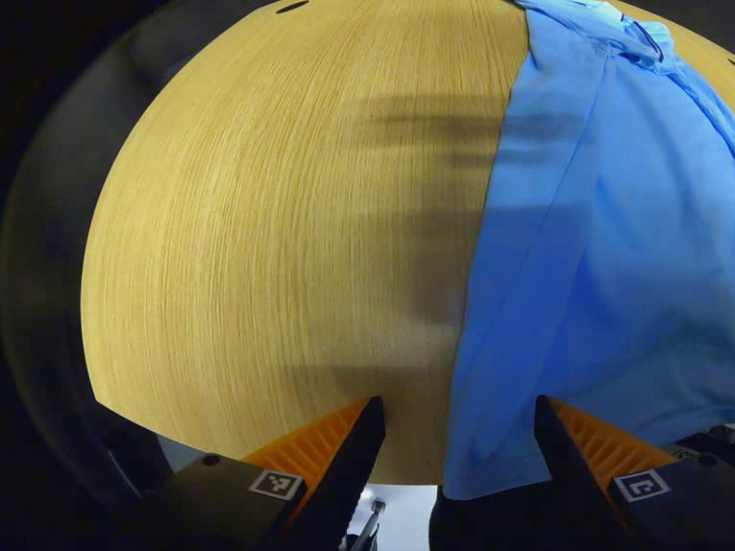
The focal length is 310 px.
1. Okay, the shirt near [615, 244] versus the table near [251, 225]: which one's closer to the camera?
Checking the shirt near [615, 244] against the table near [251, 225], the one with less depth is the shirt.
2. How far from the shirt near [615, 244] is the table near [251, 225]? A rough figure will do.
The straight-line distance between the table near [251, 225] and the shirt near [615, 244] is 9 inches.
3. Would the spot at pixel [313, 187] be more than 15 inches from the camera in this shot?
No.
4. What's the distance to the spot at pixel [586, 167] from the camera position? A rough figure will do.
Measured from the camera, the spot at pixel [586, 167] is 5 inches away.
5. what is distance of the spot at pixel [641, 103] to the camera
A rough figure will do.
The spot at pixel [641, 103] sits 5 inches from the camera.
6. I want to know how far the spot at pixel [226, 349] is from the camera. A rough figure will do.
From the look of it, the spot at pixel [226, 349] is 7 inches from the camera.
